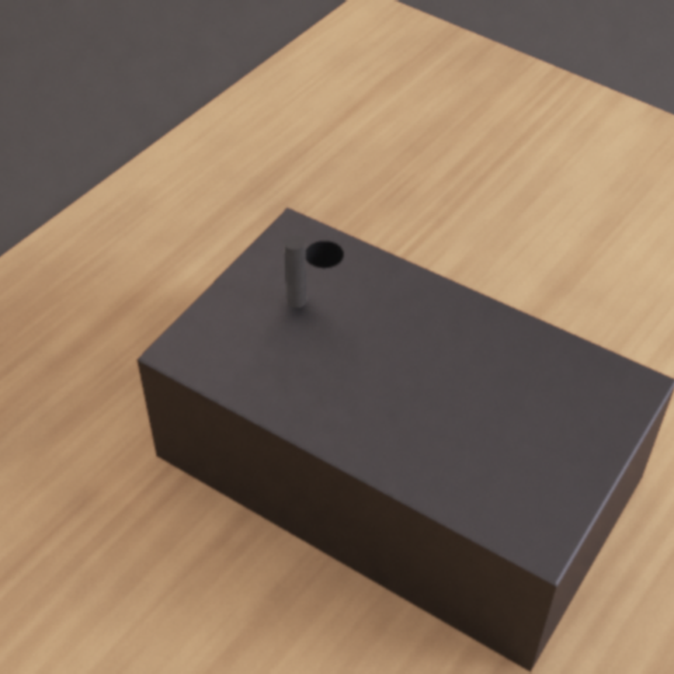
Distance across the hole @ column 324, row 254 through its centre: 12 mm
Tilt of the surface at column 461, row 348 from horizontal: 0 deg
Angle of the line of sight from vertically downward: 41 deg
